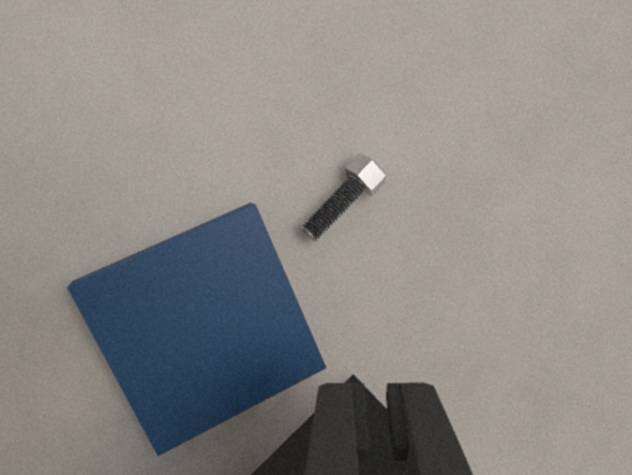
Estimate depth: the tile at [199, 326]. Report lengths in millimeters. That's 134 mm.
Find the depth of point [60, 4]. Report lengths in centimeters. Looks like 12.5 cm.
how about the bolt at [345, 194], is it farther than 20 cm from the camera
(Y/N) N
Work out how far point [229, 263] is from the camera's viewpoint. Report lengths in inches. 5.3 in.
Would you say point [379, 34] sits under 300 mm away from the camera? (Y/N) Y
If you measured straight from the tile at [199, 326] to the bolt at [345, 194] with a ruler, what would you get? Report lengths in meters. They're about 0.050 m apart.
